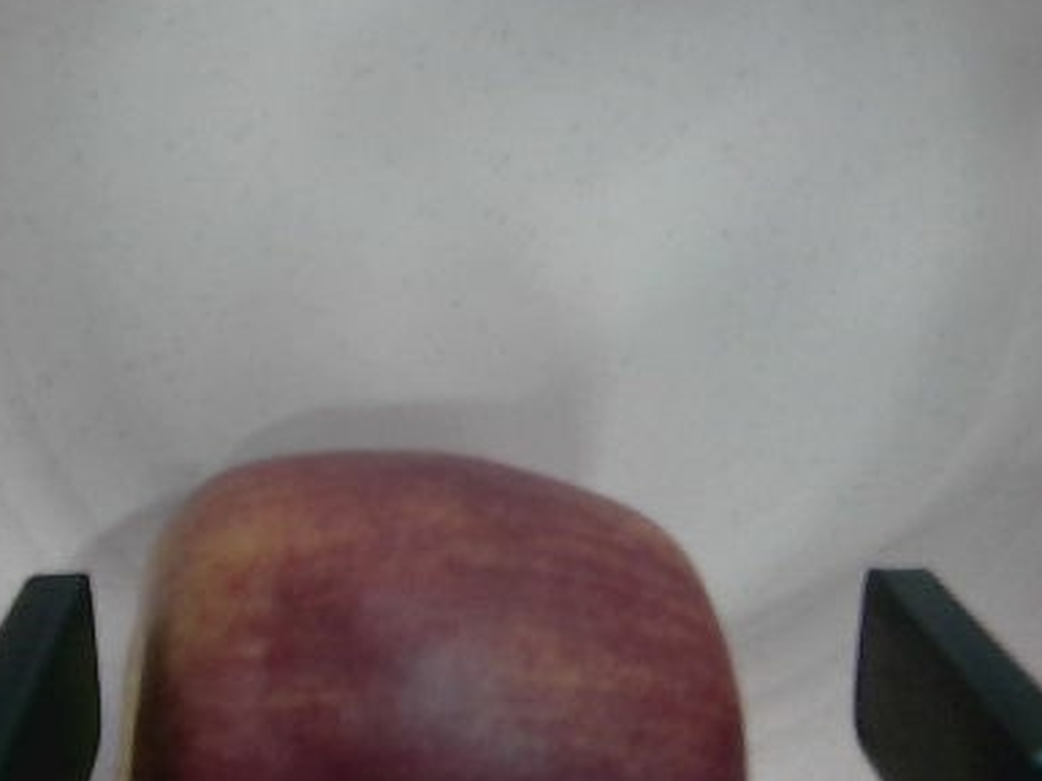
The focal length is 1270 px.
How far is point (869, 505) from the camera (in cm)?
18.5
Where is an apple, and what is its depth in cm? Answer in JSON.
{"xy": [440, 725], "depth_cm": 11.5}
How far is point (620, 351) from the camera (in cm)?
17.3
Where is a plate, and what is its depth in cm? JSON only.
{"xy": [663, 82], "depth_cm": 16.0}
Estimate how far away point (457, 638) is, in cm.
11.9
